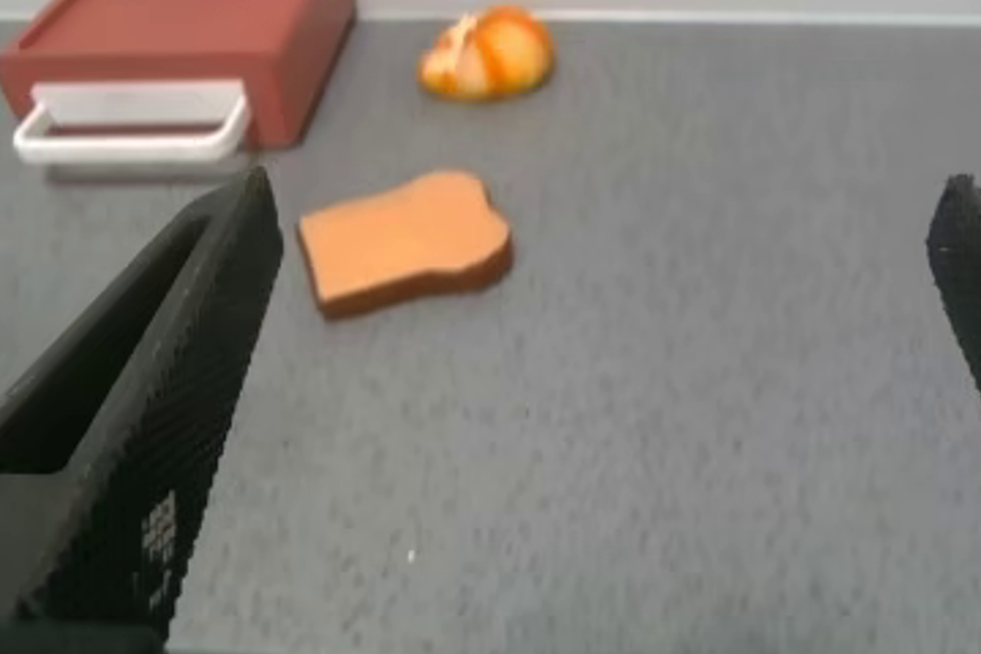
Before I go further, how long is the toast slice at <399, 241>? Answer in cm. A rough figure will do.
About 12 cm.
